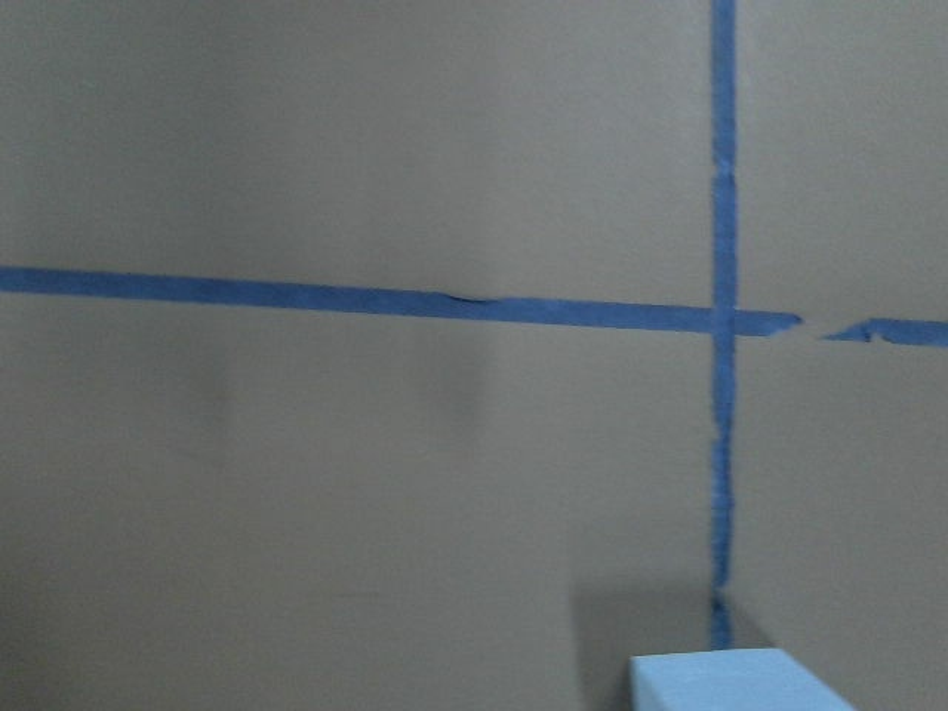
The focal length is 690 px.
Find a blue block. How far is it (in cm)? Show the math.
Pixel: (735, 680)
Opposite edges: (633, 679), (818, 679)
Apparent size = 818 - 633 = 185 px
Physical size ≈ 6.5 cm
Depth = focal length × physical size / apparent size = 690 × 6.5 / 185 = 24.2 cm
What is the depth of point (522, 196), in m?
0.28
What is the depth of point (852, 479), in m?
0.27
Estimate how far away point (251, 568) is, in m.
0.27
